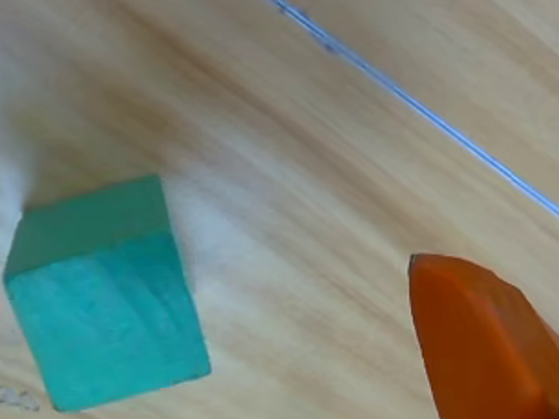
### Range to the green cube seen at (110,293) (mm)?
The depth is 160 mm.

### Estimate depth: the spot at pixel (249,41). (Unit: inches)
Looks like 7.4 in.

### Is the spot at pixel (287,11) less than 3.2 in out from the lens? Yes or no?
No.

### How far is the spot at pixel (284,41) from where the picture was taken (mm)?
It's roughly 190 mm from the lens.

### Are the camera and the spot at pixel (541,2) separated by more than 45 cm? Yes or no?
No.

